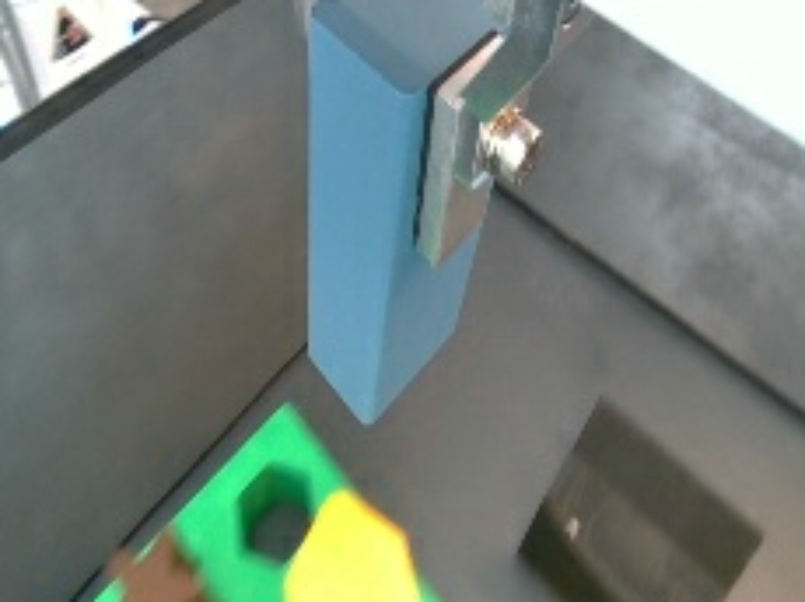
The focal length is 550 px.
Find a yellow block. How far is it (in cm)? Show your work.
Position in the image: (351, 589)
Opposite edges: (286, 591), (415, 572)
Size in the image = sqrt((415 - 286)**2 + (591 - 572)**2) = 130 px
Physical size ~ 6.8 cm
Distance from the camera = focal length * physical size / size in the image = 550 * 6.8 / 130 = 28.8 cm
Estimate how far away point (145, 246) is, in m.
0.400
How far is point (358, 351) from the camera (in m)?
0.171
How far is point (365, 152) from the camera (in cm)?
12.7
